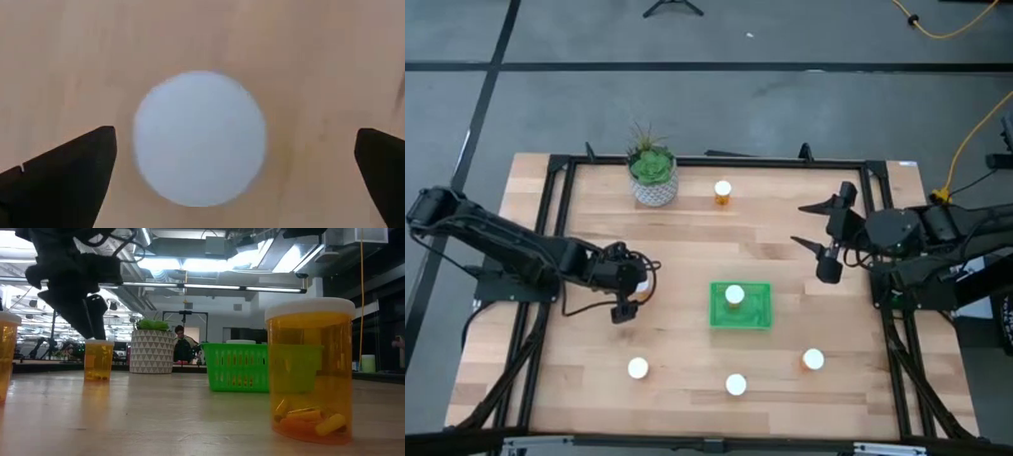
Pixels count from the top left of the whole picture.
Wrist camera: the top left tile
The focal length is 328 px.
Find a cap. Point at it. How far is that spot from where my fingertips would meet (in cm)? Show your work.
Where the fingertips would meet: pixel (225, 141), depth ≈ 11.0 cm
Cap: pixel (200, 139), depth ≈ 10.9 cm
Ahead = object depth - fingertip depth = 10.9 - 11.0 = -0.1 cm
Right of the fingertips ≈ -0.8 cm
Down from the fingertips ≈ -0.1 cm
Distance = √(ahead² + right² + down²) = √((-0.1)² + (-0.8)² + (-0.1)²) = 0.8 cm
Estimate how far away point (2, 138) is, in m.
0.17
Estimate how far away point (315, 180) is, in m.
0.17
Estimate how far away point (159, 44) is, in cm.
18.1
